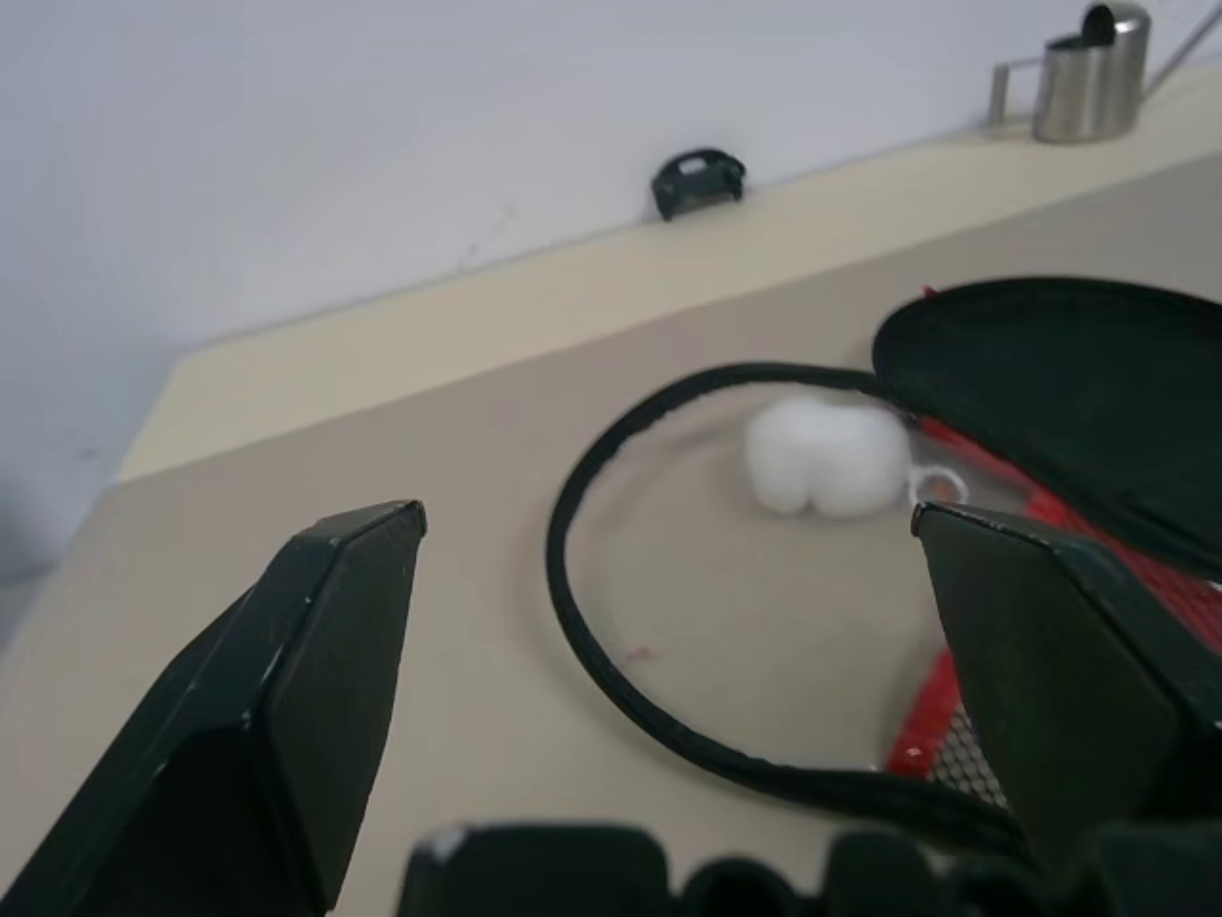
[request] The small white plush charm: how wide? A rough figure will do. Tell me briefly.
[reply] roughly 45 mm
